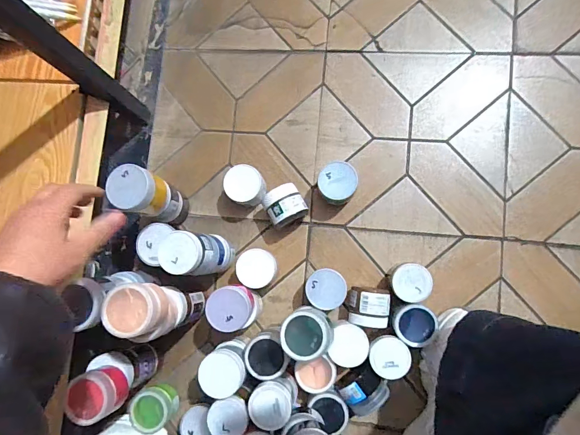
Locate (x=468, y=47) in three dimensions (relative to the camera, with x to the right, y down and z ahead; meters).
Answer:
(0.283, -0.271, 0.591)

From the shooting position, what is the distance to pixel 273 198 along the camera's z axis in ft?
1.80

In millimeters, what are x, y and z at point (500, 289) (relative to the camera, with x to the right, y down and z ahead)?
(316, 110, 547)

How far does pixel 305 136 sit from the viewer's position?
1.987 feet

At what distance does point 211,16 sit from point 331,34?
0.22m

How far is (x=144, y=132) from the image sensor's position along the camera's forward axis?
640mm

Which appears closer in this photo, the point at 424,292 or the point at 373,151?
the point at 424,292

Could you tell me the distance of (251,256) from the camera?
54.0cm

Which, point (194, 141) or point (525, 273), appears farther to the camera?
point (194, 141)

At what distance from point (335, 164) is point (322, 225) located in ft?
0.34

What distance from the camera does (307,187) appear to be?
59.4cm

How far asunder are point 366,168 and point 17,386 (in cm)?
51.2

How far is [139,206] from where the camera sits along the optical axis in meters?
0.47

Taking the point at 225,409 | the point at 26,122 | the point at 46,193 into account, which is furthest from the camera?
the point at 26,122

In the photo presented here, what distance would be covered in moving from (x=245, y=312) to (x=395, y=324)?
217 millimetres

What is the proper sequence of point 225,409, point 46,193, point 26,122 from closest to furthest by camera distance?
1. point 46,193
2. point 225,409
3. point 26,122

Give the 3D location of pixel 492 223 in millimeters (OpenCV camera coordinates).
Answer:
(309, 9, 560)

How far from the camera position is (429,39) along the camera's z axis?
23.65 inches

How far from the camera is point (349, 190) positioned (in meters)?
0.55

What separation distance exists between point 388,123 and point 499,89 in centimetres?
17.6

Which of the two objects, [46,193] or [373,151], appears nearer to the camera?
[46,193]

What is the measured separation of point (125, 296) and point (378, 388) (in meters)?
0.36

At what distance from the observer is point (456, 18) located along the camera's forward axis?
1.995ft
